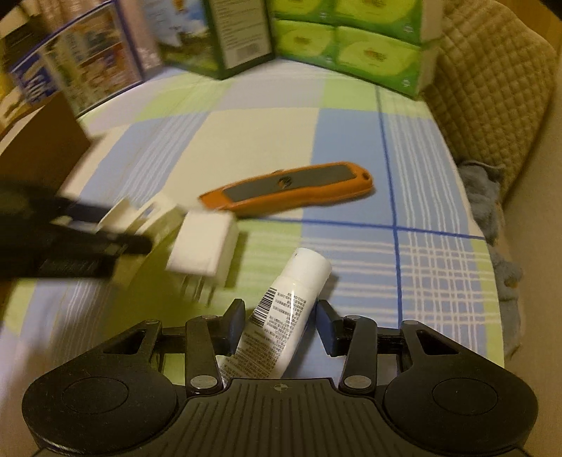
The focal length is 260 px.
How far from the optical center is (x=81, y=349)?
0.168 metres

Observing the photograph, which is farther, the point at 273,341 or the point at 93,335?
the point at 93,335

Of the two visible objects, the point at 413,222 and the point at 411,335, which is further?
the point at 413,222

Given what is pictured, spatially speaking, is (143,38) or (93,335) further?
(143,38)

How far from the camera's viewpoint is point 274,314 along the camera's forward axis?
0.133 meters

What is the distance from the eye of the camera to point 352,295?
0.175 m

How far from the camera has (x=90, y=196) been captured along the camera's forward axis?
0.267 metres

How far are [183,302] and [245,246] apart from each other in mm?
65

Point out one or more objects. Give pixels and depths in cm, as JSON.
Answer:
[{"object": "grey cloth", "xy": [492, 210], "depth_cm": 46.9}, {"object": "white tube", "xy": [281, 327], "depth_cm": 12.9}]

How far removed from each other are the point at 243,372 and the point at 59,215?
18.5 cm

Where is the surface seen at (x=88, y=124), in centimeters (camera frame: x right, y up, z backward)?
(-38.5, 23.8, -38.9)

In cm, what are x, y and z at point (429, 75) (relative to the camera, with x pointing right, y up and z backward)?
(22.4, 25.1, -28.8)

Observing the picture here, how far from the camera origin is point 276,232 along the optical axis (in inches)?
8.20

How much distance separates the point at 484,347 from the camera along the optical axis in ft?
0.450

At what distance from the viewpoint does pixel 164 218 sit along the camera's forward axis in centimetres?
20.2

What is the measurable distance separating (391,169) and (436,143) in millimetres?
84

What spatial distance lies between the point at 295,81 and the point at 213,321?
1.200ft

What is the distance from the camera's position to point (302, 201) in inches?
8.32
